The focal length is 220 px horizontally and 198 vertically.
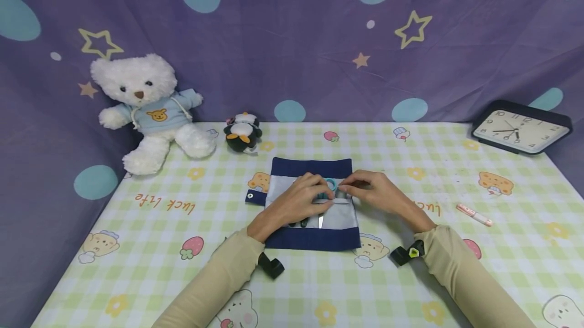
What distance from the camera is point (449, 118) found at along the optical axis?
575mm

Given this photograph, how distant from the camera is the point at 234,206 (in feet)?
1.493

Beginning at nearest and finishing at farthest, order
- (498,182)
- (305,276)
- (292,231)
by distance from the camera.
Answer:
(305,276) < (292,231) < (498,182)

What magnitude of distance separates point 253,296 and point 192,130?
1.367 feet

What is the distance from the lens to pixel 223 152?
54.9 centimetres

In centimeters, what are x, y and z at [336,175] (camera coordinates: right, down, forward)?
(8.6, 2.7, 48.7)

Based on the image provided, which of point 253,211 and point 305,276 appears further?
point 253,211

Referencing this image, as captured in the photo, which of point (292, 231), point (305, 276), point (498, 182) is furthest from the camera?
point (498, 182)

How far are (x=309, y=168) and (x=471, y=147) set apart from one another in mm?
409

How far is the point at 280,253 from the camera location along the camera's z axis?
397 mm

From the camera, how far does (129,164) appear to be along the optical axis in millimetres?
466

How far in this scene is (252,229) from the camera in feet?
1.235

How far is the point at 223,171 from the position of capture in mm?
513

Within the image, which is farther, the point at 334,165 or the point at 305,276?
the point at 334,165

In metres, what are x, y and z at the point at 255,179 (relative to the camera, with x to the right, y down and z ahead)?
(-0.097, 0.039, 0.498)

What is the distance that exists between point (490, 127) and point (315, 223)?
19.44 inches

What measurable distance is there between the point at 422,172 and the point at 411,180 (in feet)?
0.128

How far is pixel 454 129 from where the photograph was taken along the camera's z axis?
57.1 centimetres

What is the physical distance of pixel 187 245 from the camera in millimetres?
412

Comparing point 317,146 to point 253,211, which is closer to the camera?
point 253,211

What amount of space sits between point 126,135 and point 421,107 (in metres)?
0.742

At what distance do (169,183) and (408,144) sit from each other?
58.7cm

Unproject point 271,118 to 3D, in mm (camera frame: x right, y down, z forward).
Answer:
(-74, -139, 597)
